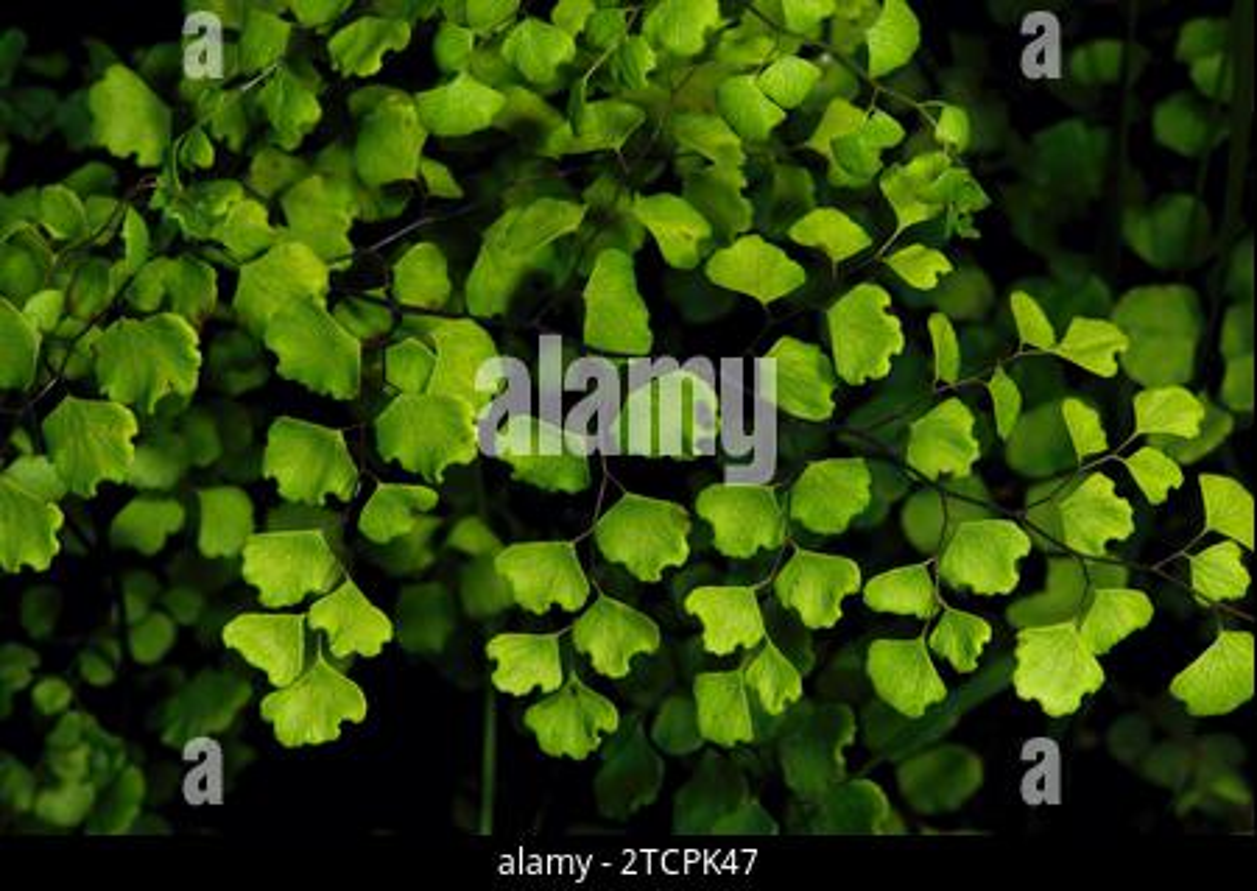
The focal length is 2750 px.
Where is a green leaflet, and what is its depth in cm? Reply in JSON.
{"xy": [314, 708], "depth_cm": 37.9}
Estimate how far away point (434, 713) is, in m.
0.494
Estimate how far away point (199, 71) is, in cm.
41.2
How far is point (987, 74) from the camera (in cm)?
46.4
